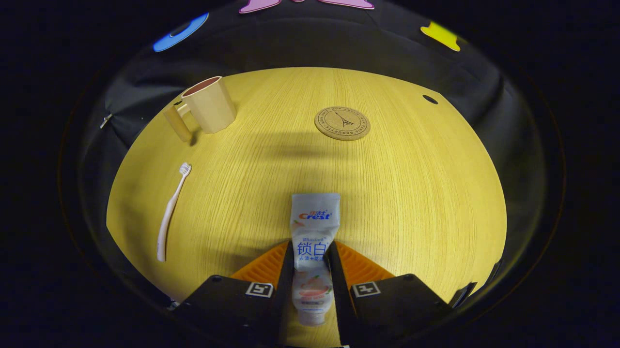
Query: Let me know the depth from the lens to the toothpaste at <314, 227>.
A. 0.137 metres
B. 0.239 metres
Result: A
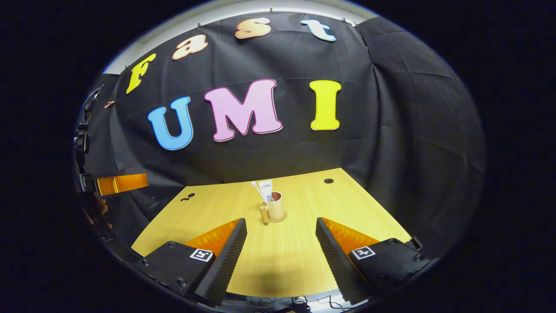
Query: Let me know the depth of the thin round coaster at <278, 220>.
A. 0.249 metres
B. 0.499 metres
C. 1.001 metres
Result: B
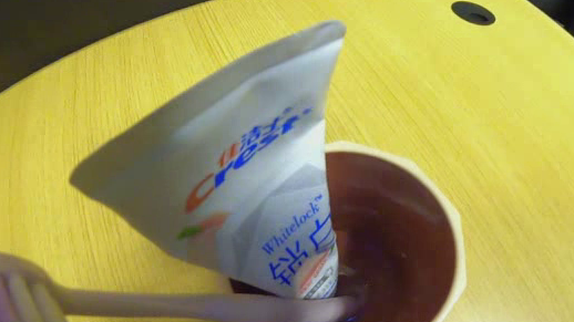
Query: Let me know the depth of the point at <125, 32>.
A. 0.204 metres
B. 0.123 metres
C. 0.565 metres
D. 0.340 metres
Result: D
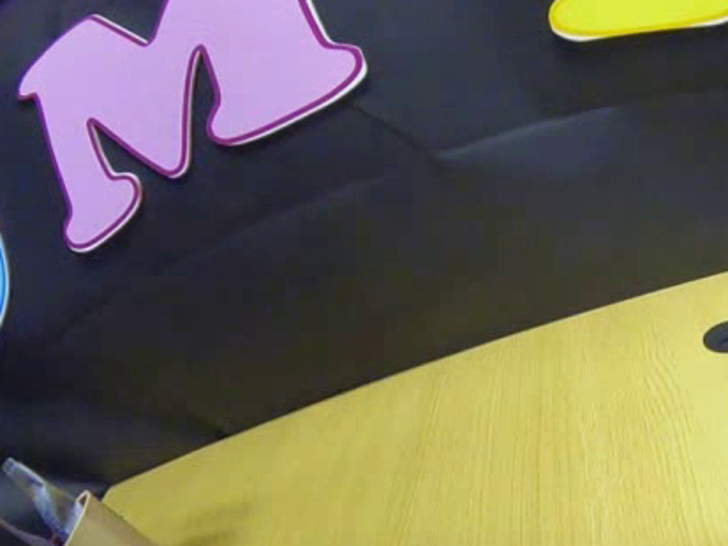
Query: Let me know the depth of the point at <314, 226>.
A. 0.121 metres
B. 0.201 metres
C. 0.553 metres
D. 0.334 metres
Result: C
